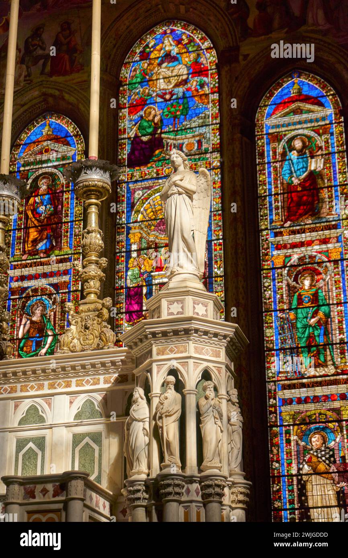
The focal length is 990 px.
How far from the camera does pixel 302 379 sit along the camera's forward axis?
43.1 feet

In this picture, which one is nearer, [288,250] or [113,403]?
[113,403]

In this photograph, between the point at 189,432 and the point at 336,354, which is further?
the point at 336,354

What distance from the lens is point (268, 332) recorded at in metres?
13.7

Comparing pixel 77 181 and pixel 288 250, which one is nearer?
pixel 77 181

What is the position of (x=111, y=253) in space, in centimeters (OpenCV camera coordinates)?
(-94, -38, 1493)

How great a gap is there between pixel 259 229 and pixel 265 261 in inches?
20.8

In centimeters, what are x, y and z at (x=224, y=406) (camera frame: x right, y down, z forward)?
(42, 105, 824)

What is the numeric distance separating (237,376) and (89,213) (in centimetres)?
409

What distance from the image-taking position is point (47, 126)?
16.8m

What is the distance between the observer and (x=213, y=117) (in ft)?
50.8

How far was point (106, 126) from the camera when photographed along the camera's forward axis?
15.8 meters

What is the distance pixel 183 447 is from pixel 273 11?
9.80 m

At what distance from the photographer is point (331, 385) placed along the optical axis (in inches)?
510

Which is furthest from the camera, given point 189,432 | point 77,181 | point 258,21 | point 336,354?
point 258,21

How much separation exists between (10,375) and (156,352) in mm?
1580

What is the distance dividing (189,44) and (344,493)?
26.1 ft

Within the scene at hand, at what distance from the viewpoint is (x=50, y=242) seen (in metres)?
15.5

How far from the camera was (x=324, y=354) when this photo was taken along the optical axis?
523 inches

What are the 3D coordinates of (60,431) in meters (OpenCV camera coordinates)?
(-1.00, 1.34, 8.76)

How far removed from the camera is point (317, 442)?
41.6ft

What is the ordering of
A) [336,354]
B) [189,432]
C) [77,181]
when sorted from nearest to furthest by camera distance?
[189,432], [77,181], [336,354]

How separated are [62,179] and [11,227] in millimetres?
1137
